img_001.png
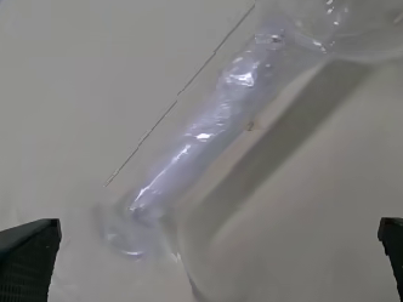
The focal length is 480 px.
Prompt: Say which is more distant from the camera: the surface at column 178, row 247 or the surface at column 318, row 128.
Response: the surface at column 178, row 247

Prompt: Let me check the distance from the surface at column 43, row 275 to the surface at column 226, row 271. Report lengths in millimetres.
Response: 75 mm

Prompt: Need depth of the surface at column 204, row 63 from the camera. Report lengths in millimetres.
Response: 185 mm

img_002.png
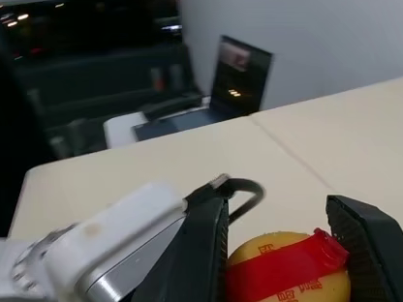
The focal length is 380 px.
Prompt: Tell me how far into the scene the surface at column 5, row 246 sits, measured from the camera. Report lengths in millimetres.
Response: 218 mm

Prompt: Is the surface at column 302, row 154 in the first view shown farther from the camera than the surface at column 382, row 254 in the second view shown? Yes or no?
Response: yes

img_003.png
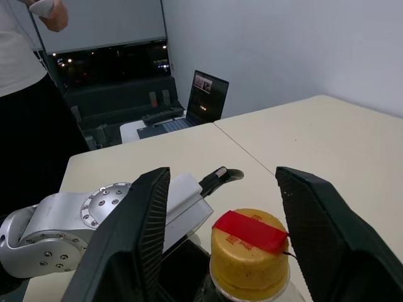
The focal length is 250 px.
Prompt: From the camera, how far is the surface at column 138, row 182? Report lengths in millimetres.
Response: 82 mm

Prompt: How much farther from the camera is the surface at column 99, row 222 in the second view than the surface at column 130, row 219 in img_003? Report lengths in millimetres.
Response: 83 mm

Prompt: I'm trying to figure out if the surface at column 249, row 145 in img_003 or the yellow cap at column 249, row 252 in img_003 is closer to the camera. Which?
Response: the yellow cap at column 249, row 252 in img_003

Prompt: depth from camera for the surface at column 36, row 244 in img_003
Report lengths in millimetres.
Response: 189 mm

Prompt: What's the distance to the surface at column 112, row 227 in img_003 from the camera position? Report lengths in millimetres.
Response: 64 mm

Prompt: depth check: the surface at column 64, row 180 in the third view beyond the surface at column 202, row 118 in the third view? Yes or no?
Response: no

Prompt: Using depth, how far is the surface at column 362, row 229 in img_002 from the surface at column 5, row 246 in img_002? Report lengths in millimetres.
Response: 202 mm

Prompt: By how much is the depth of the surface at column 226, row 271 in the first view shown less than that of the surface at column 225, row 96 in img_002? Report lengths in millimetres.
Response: 870 mm

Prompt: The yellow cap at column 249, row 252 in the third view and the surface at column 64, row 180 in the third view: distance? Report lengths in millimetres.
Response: 522 mm

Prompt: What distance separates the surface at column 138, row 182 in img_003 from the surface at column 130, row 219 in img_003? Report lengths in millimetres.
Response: 18 mm

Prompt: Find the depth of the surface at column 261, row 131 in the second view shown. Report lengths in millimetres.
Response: 631 mm

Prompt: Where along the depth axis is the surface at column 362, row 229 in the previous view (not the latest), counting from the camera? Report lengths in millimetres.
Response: 76 mm

